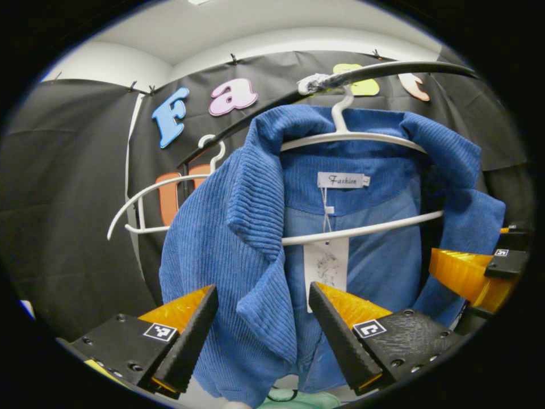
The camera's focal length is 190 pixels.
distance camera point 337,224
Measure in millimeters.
160 mm
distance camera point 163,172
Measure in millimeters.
680 mm
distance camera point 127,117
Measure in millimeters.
620 mm
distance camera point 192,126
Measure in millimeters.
652 mm
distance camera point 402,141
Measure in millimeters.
130 mm
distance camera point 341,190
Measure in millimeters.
160 mm
